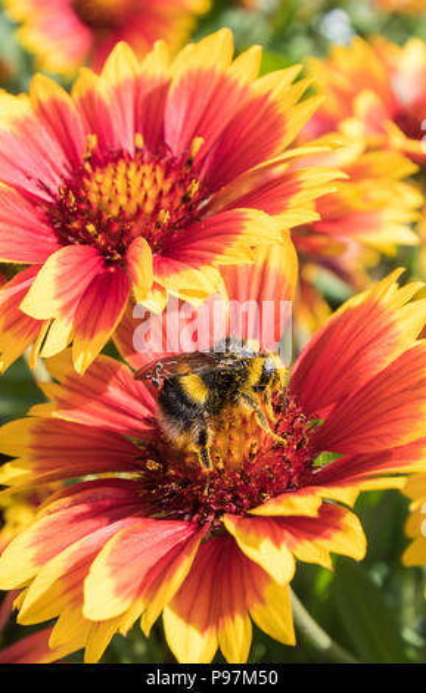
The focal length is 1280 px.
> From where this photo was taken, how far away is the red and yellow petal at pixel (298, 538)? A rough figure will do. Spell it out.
One hundred fifty-seven millimetres
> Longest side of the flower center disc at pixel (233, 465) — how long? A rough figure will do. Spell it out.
Twenty-six millimetres
